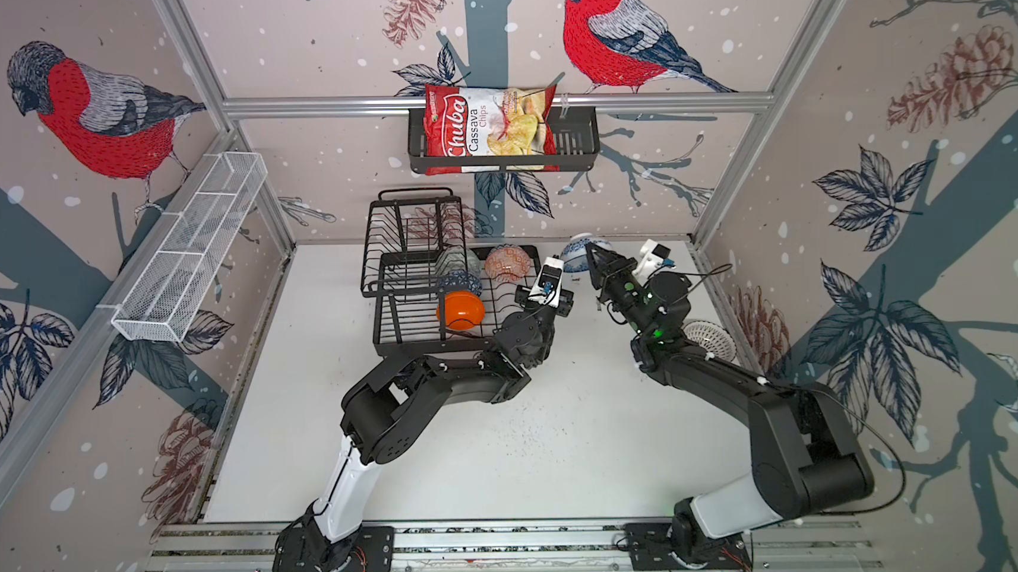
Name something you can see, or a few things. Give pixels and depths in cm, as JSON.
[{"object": "red cassava chips bag", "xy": [460, 121], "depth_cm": 90.5}]
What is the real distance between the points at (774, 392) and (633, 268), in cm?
31.8
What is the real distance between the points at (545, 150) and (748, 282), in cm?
62.1
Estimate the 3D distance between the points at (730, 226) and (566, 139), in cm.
57.8
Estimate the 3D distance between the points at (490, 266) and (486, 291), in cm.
7.8
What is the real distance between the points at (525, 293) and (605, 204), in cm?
58.5
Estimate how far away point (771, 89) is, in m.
0.946
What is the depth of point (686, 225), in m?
1.265
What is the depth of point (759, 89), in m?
0.962
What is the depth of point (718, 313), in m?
1.109
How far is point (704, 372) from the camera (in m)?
0.589
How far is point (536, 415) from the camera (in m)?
0.911
